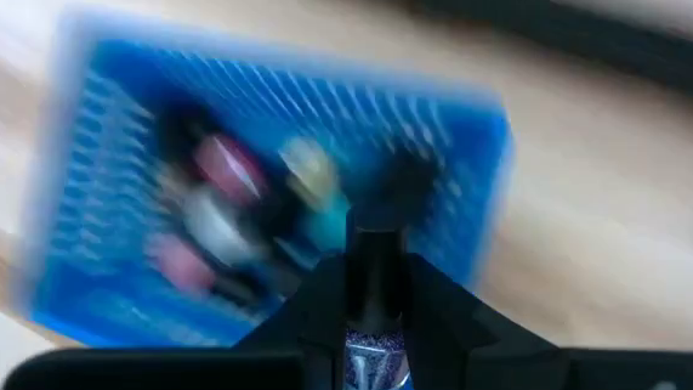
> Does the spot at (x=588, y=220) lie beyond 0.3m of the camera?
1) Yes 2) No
2
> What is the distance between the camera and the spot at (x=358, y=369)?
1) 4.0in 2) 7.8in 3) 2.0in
1
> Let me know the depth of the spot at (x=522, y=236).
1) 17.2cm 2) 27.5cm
1
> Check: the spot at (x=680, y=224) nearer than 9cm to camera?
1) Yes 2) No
2
